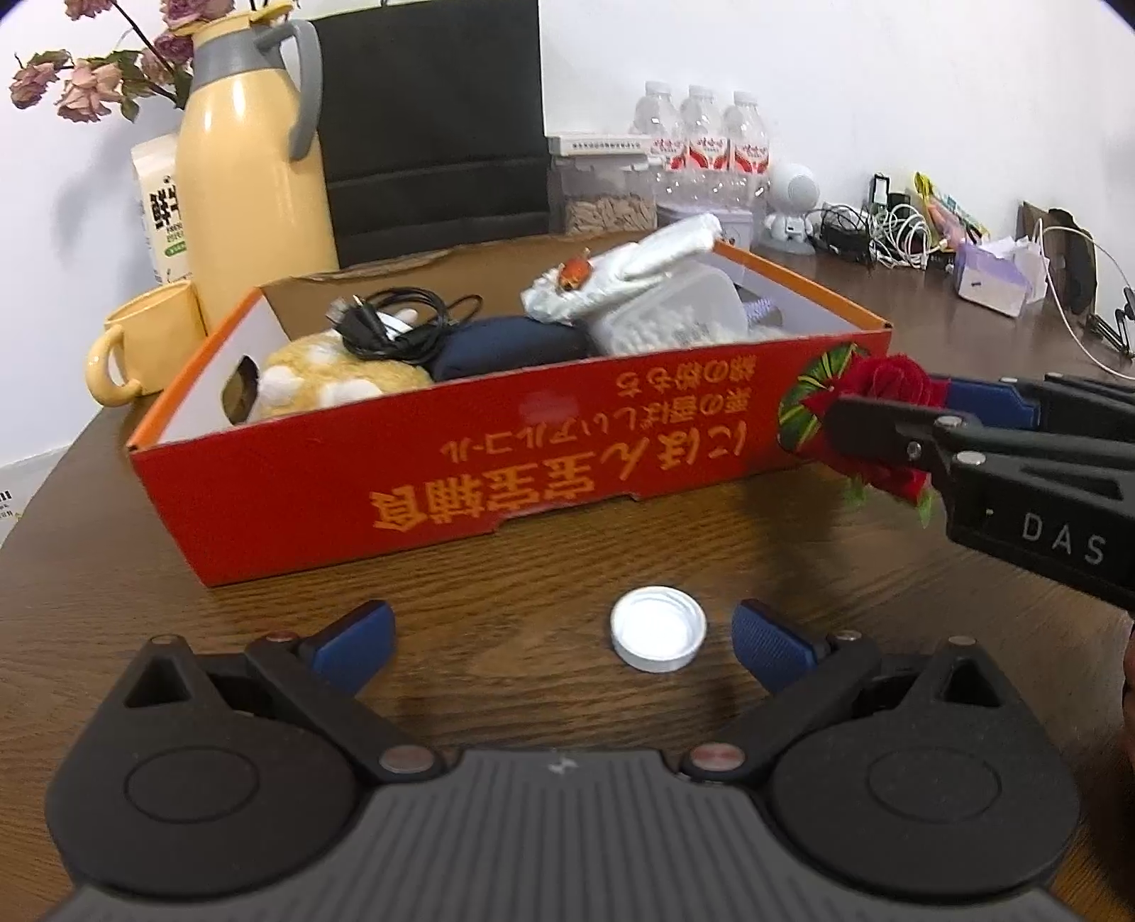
[request] If a bug swapped left and right in a detector, which object would it wrongly call the right one, the yellow plush toy or the dark blue pouch?
[reply] the yellow plush toy
[request] Does a rightward nudge carry the yellow thermos jug away from the centre or toward the centre of the image?
[reply] toward the centre
[request] Would the yellow plush toy be right of centre in a horizontally flipped copy of this image?
[reply] yes
[request] To slide the white bottle cap at pixel x=657, y=628 toward the yellow thermos jug, which way should I push it, right or left, from the camera's view?
[reply] left
[request] Suppose a half-photo thumbnail must include the yellow mug. Which half, left or right, should it show?
[reply] left
[request] Sorting the image centre and the yellow mug by x ascending, which comes first, the centre or the object?
[reply] the object
